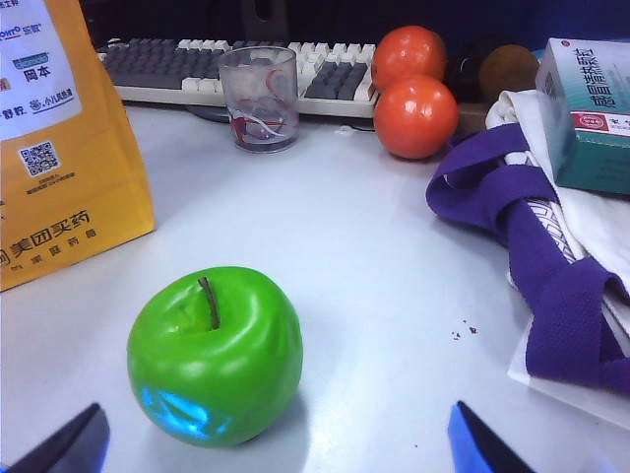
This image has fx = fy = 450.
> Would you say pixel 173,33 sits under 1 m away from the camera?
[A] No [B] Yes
[B]
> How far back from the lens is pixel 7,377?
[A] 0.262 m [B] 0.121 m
[A]
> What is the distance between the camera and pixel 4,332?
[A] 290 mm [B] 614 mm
[A]
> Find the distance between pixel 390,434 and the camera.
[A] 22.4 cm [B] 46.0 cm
[A]
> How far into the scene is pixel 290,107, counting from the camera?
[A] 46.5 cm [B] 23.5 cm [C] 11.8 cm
[A]
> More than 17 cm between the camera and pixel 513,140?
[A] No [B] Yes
[B]
